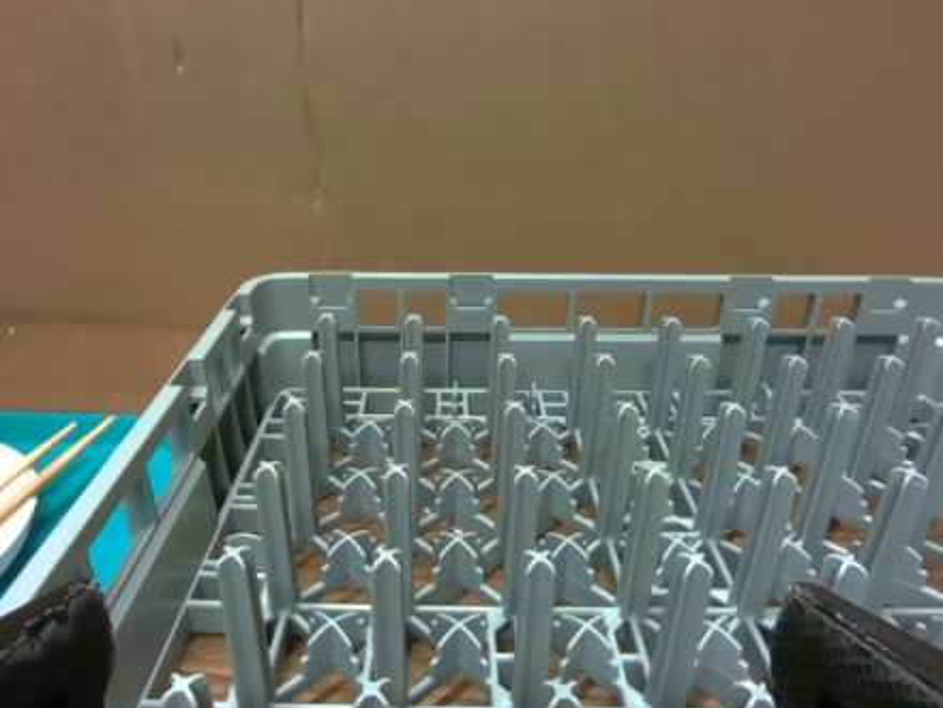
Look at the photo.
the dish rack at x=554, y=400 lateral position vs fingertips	7.6 cm to the right
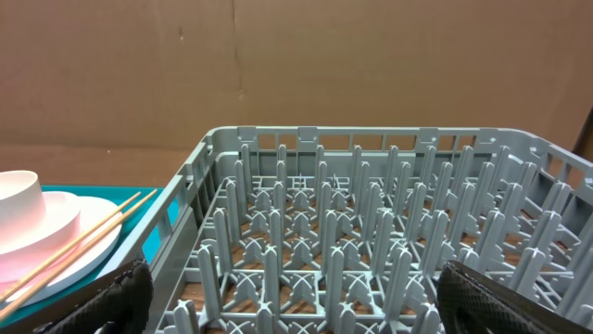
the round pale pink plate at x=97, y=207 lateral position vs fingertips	26.2 cm to the left
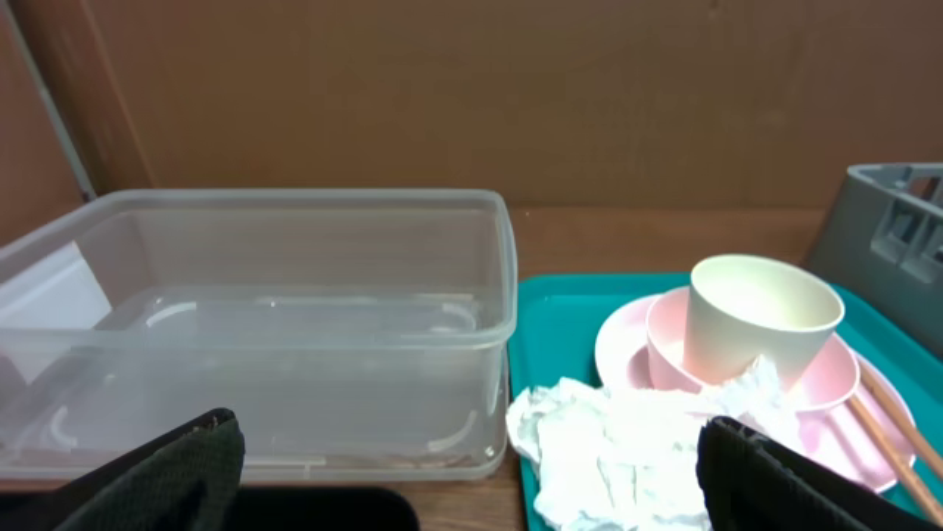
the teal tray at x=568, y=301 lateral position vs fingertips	8.4 cm to the right
